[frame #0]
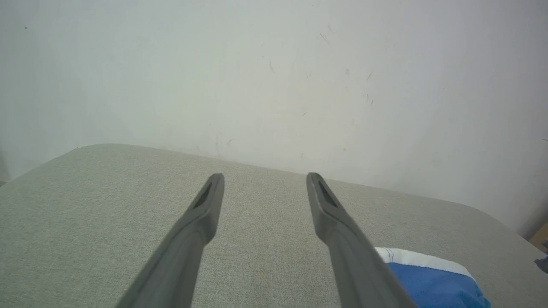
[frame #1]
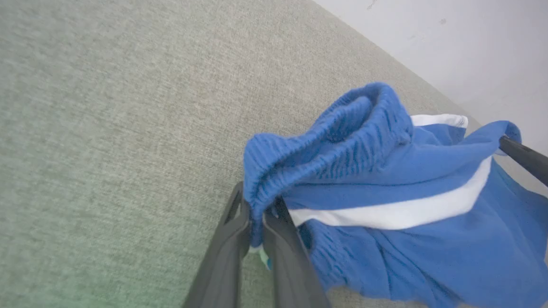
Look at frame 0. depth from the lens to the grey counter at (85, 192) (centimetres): 31.0
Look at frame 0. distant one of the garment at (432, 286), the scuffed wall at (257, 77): scuffed wall
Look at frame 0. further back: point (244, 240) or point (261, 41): point (261, 41)
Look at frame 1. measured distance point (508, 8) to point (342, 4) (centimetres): 27.1
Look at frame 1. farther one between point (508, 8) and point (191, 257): point (508, 8)
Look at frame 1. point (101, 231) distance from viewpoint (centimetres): 8.4
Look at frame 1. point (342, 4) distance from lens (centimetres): 42.1
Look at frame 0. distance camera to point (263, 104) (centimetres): 59.6
